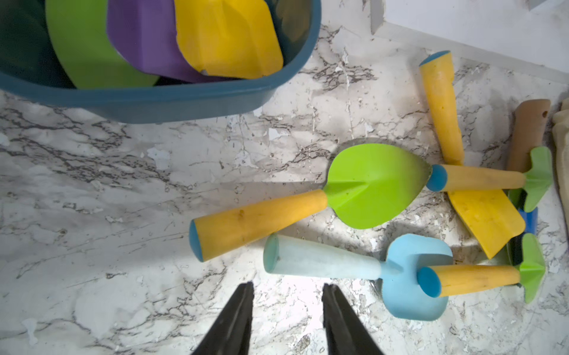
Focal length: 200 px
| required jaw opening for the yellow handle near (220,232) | 0.022 m |
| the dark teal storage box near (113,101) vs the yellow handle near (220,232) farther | the yellow handle |
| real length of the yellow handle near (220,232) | 0.101 m |
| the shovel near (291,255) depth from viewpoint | 0.135 m |
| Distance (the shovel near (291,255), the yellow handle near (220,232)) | 0.049 m |
